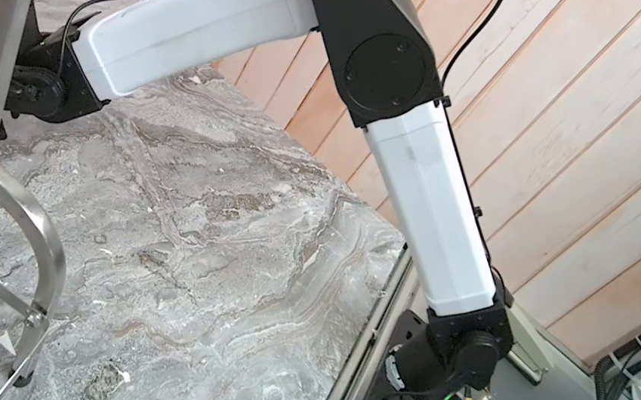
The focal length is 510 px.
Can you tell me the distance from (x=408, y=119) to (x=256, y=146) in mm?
414

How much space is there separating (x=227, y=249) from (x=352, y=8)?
12.51 inches

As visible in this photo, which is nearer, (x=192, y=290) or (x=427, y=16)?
(x=192, y=290)

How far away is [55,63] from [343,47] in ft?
0.705

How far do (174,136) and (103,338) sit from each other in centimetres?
30.1

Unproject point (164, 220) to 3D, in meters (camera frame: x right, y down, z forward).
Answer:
(-0.170, 0.021, 0.524)

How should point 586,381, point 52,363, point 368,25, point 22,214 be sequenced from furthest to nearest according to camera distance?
point 586,381 > point 52,363 > point 368,25 > point 22,214

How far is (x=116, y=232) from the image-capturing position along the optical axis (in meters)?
0.471

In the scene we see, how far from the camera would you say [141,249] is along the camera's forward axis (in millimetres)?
479

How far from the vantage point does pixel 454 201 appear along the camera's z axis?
0.390 metres

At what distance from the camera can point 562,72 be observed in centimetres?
74.4

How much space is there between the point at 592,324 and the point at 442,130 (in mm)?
613

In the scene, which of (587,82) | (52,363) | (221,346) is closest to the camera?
(52,363)

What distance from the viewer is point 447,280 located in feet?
1.431

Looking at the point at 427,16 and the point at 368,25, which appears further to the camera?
the point at 427,16

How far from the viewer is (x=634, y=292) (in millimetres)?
806

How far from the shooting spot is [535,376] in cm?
72.2

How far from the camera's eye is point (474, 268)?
0.432m

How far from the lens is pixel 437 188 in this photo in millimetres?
380

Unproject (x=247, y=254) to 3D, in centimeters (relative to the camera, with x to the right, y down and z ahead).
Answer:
(-8.7, 5.8, 56.8)

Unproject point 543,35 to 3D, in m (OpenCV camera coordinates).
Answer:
(0.281, -0.204, 0.736)

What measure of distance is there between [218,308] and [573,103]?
0.546 meters

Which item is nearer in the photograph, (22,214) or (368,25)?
(22,214)
